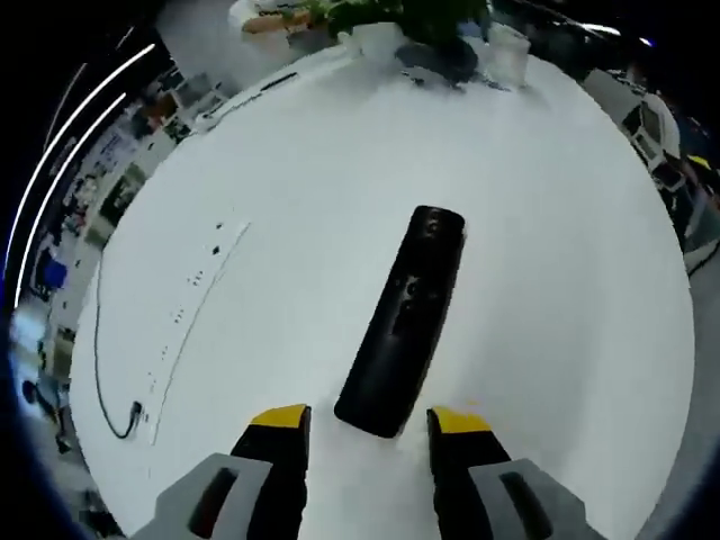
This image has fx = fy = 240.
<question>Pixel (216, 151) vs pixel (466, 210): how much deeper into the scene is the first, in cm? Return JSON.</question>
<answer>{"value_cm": 13.8}</answer>
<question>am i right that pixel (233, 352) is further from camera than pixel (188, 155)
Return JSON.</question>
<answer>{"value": false}</answer>
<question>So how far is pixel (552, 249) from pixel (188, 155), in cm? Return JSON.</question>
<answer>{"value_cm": 67.1}</answer>
